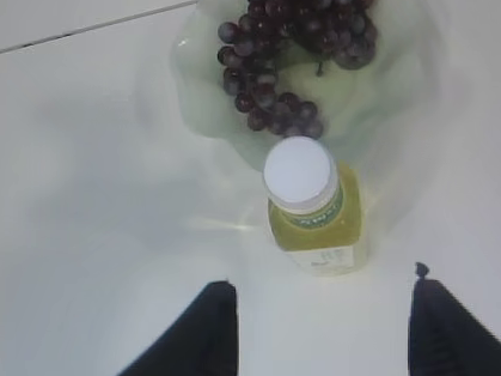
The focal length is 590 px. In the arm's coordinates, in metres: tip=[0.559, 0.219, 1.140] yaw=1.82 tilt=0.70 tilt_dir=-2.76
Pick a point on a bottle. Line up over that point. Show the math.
Bottle: at (311, 211)
Spot straight below the gripper: (370, 357)
Error right in the picture ≈ -0.026 m
Error up in the picture ≈ 0.074 m
Picture right, in the arm's axes = (cos(yaw), sin(yaw)) = (cos(1.82), sin(1.82)) = (-0.247, 0.969)
Picture up, in the arm's axes = (-sin(yaw), cos(yaw)) = (-0.969, -0.247)
Move = error right · picture right + error up · picture up = -0.026 · (-0.247, 0.969) + 0.074 · (-0.969, -0.247) = (-0.065, -0.043) m
Goal = tip + move = (0.559, 0.219) + (-0.065, -0.043) = (0.494, 0.176) m
Distance to move = √((-0.065)² + (-0.043)²) = 0.078 m
Lined up to begin with (within 0.02 m)? 0.078 ≥ 0.02, so no
